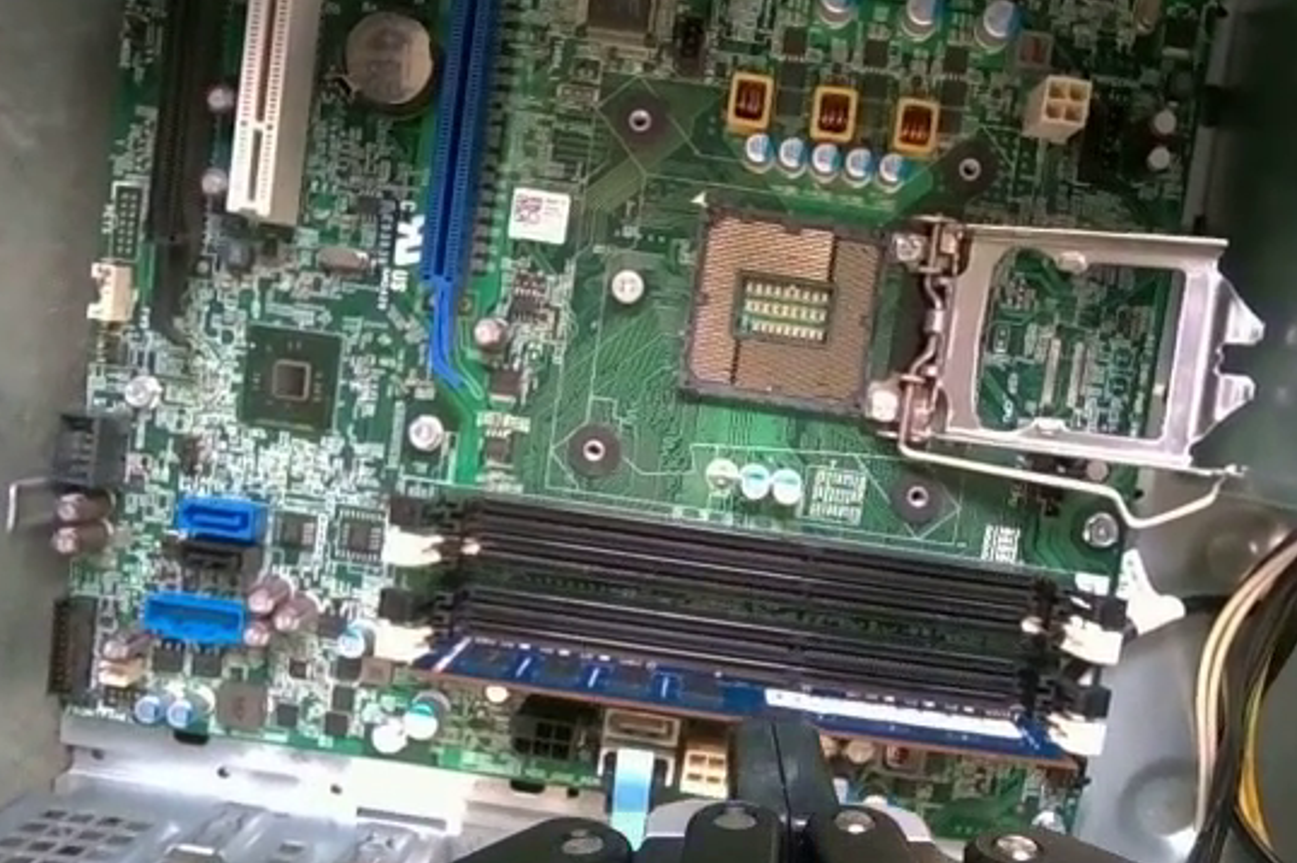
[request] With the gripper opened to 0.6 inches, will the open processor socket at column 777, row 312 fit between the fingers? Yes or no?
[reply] No
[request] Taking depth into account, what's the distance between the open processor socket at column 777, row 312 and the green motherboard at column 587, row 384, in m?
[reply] 0.047 meters
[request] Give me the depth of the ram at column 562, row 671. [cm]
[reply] 20.5 centimeters
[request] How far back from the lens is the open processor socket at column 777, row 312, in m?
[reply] 0.217 meters
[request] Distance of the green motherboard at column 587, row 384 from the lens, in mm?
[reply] 220 millimeters
